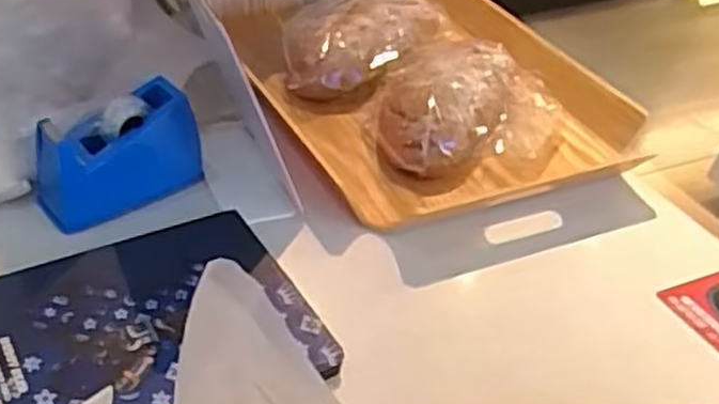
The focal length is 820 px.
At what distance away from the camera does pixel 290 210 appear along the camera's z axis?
70.6 cm

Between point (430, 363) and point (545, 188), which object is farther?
point (545, 188)

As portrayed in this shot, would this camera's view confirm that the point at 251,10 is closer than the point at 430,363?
No

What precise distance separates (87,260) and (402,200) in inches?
11.23

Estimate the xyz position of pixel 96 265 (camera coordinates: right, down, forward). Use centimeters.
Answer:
(-20.2, 4.9, 60.7)

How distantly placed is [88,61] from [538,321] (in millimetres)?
449

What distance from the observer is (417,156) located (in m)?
0.741

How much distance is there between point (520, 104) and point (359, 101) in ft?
0.497

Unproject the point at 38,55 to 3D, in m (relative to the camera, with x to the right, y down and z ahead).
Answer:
(-0.282, -0.131, 0.683)

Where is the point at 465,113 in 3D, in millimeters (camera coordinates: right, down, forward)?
(90, -80, 769)

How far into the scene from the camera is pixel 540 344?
65.1 centimetres

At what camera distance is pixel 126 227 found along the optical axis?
653 millimetres

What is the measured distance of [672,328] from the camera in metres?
0.693

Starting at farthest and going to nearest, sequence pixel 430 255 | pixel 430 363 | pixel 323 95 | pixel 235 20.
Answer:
pixel 235 20
pixel 323 95
pixel 430 255
pixel 430 363

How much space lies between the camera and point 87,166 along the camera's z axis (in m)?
0.649

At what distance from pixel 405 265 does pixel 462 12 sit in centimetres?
44.0

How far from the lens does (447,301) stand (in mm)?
667

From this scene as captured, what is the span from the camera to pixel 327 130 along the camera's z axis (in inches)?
31.88

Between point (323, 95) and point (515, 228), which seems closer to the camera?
point (515, 228)

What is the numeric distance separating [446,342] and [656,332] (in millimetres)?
164

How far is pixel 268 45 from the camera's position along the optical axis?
94.0 cm

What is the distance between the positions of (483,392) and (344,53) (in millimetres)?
372

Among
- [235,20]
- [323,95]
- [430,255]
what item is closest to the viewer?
[430,255]
